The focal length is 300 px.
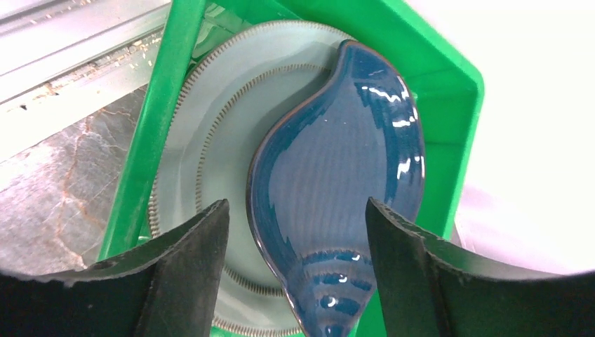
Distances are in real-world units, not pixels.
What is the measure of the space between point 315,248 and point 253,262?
42mm

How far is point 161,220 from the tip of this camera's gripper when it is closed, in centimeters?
7.4

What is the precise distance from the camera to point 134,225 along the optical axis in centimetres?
12.1

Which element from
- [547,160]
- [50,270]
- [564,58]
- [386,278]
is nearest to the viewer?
[386,278]

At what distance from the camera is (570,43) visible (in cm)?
19.8

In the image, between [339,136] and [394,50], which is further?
[394,50]

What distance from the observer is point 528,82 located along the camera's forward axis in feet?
0.750

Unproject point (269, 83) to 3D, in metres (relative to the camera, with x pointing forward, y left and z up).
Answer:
(0.188, 0.020, 0.053)

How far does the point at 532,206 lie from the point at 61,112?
0.380 meters

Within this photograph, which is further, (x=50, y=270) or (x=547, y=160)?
(x=547, y=160)

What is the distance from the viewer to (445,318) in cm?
6.9

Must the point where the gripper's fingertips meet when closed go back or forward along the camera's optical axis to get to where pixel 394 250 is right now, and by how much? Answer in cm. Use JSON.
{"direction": "back", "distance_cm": 4.4}

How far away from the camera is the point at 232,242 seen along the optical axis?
189mm

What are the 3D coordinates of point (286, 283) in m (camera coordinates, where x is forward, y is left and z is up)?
(0.186, 0.010, -0.071)

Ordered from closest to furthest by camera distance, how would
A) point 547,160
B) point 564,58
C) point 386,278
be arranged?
point 386,278 < point 564,58 < point 547,160

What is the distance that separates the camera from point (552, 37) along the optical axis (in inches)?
7.97

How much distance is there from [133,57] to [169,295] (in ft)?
0.498

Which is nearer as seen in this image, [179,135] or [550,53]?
[179,135]

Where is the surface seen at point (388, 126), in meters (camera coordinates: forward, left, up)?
(0.221, -0.063, 0.031)

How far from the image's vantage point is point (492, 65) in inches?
9.48

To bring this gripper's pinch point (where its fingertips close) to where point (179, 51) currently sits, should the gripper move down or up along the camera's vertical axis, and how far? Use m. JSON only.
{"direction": "up", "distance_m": 0.067}

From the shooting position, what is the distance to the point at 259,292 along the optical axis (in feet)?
0.672

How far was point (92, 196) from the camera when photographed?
0.162m

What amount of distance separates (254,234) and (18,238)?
0.115 metres

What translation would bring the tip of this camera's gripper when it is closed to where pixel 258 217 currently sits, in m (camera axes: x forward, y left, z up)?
(0.021, 0.022, -0.008)

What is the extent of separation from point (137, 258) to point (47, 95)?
0.128m

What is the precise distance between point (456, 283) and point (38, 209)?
7.33 inches
